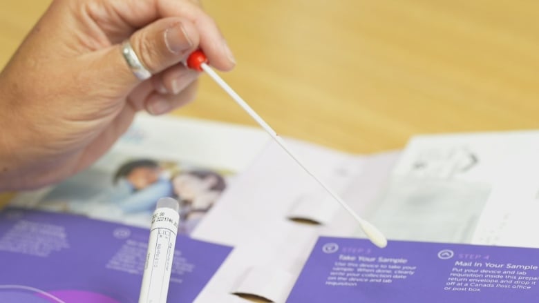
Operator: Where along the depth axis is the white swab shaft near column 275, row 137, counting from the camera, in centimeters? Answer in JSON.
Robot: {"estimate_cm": 48.4}
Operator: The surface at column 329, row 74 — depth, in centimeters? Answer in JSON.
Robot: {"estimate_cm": 65.0}
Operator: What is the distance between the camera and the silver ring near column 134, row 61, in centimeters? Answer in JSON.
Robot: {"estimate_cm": 50.6}
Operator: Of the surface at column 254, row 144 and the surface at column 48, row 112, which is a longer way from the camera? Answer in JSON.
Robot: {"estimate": "surface at column 254, row 144"}
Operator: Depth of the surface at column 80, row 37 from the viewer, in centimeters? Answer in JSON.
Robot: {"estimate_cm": 52.4}
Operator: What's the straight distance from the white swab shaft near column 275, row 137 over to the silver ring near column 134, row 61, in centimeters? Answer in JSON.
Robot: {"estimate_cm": 8.0}
